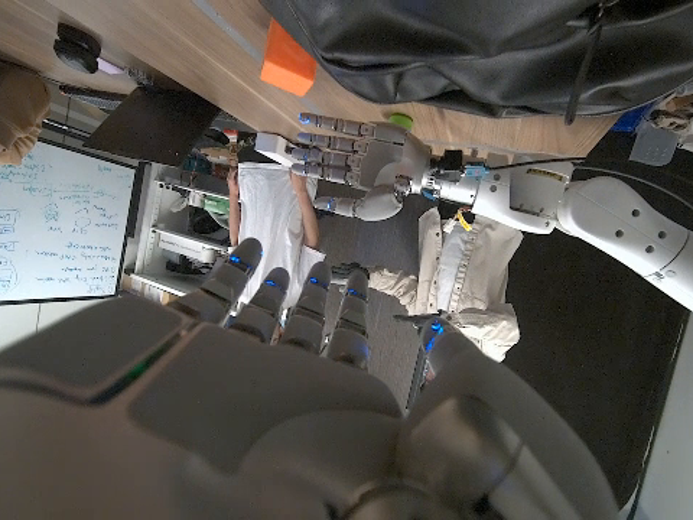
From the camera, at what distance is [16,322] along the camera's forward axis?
5.846ft

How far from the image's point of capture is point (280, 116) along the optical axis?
26.94 inches

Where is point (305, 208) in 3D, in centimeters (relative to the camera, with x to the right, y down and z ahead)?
(-22.1, -25.7, 175.5)

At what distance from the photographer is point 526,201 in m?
0.38

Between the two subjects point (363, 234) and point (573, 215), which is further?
point (363, 234)

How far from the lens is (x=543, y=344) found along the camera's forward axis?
1.58m

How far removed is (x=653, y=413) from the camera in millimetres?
1378

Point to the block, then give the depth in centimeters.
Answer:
(288,65), 34.9 centimeters

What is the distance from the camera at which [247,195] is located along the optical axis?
173.6 centimetres

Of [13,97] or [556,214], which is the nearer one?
[556,214]

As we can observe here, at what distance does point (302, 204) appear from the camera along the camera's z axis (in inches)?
68.95

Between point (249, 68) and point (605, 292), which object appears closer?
point (249, 68)

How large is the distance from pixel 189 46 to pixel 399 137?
1.088ft

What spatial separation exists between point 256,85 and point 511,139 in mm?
422

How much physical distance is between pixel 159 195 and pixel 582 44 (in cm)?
231.5

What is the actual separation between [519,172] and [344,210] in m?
0.22

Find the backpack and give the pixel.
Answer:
[510,52]

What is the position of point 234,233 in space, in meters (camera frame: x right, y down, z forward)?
(-0.607, -0.134, 1.773)

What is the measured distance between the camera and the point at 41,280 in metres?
1.69
